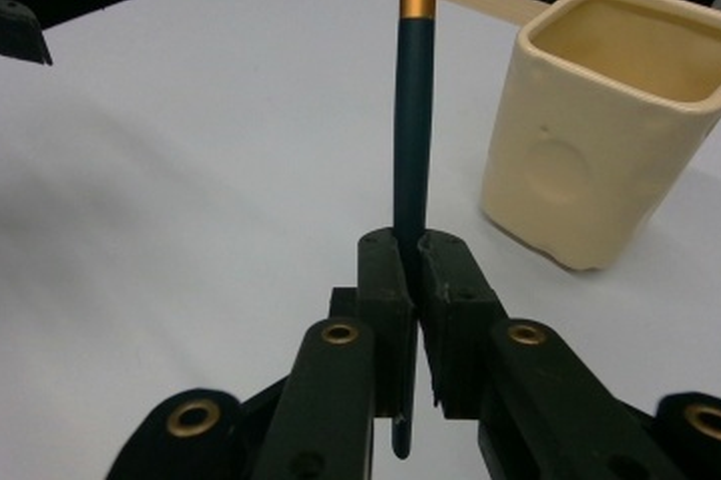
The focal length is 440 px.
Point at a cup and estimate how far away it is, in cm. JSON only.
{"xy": [629, 71], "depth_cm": 22.1}
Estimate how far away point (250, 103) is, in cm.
34.3
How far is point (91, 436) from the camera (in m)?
0.19
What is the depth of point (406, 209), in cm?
8.5
